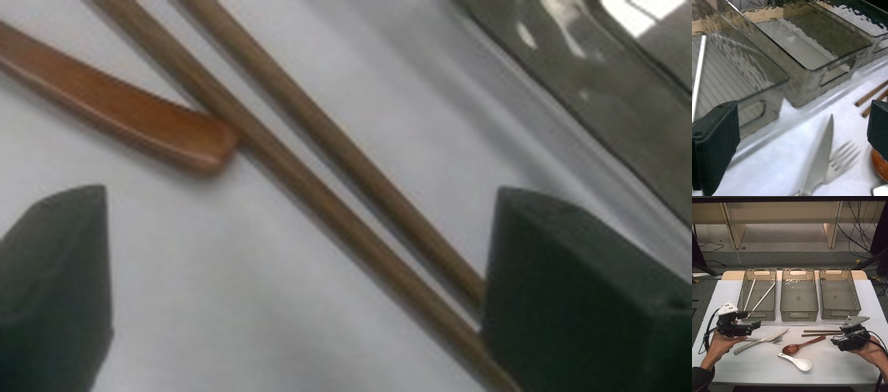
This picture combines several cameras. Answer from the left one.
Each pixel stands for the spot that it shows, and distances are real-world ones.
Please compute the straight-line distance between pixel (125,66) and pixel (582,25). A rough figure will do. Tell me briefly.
The straight-line distance between pixel (125,66) and pixel (582,25) is 113 millimetres.
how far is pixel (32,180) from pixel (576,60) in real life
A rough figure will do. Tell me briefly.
Pixel (576,60) and pixel (32,180) are 137 millimetres apart.
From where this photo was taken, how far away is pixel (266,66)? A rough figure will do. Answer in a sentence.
As far as I can tell, pixel (266,66) is 174 millimetres from the camera.
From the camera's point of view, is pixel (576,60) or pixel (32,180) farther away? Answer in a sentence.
Depth comparison of pixel (32,180) and pixel (576,60): the farther is pixel (576,60).
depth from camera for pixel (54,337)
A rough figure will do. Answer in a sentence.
The estimated depth of pixel (54,337) from the camera is 68 millimetres.
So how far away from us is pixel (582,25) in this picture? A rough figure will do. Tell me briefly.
Looking through the camera, pixel (582,25) is about 170 millimetres away.
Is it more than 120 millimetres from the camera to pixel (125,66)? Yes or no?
Yes
